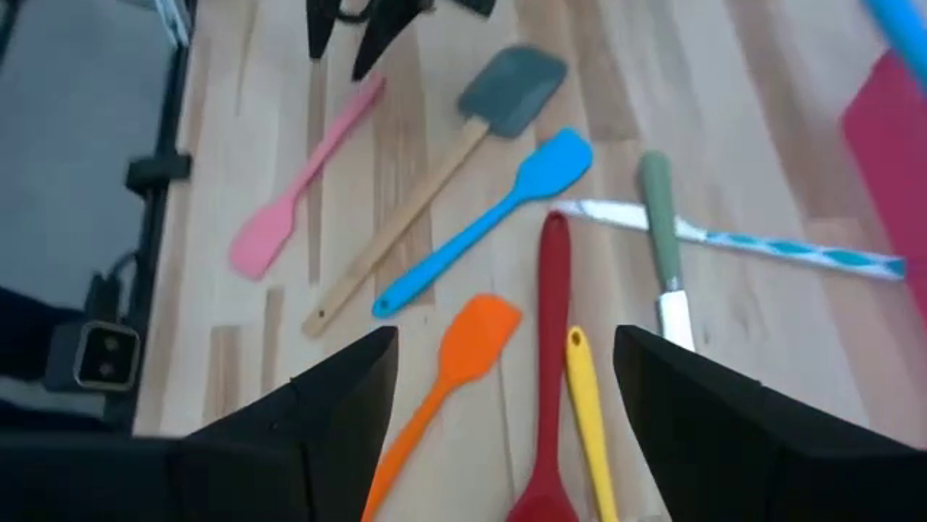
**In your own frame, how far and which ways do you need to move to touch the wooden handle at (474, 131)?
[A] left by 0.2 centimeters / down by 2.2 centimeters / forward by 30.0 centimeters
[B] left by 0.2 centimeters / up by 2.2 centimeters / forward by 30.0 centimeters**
[B] left by 0.2 centimeters / up by 2.2 centimeters / forward by 30.0 centimeters

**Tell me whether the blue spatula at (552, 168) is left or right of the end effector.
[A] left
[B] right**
[B] right

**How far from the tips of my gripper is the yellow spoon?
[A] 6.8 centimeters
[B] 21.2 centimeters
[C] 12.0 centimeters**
[B] 21.2 centimeters

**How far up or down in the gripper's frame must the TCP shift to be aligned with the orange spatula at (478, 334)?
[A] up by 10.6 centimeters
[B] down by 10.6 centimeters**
[B] down by 10.6 centimeters

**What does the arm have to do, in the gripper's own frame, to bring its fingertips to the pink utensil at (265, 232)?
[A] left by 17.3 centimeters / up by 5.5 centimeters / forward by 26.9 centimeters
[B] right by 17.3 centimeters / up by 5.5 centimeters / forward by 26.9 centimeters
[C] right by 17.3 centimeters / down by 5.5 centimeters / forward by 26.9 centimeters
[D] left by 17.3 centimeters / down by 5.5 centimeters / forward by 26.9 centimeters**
[D] left by 17.3 centimeters / down by 5.5 centimeters / forward by 26.9 centimeters

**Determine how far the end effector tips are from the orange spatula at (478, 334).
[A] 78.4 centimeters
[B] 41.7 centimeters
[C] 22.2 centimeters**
[C] 22.2 centimeters

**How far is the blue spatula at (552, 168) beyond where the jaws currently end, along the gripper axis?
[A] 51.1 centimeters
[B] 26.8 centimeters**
[B] 26.8 centimeters

